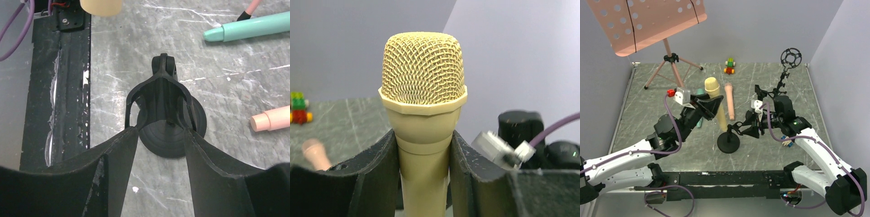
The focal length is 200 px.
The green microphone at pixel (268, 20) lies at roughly thirty-three centimetres from the camera.
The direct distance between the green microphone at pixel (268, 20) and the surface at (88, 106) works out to thirty-six centimetres.
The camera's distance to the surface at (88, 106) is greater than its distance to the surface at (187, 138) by twenty-four centimetres.
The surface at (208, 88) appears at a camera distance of thirty-four centimetres.
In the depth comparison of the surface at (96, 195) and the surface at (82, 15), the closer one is the surface at (96, 195).
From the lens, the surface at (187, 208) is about twenty-nine centimetres away.
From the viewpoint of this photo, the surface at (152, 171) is thirty-one centimetres away.
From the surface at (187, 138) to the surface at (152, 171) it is twenty centimetres.
